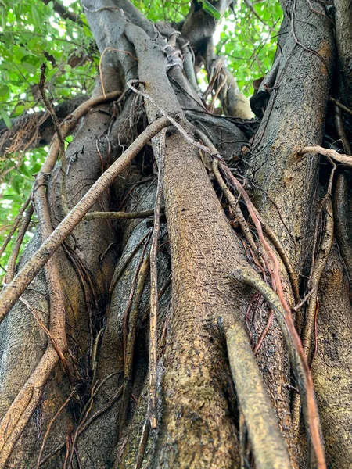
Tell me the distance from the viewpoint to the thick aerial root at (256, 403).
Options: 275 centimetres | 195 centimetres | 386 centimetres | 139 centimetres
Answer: 139 centimetres
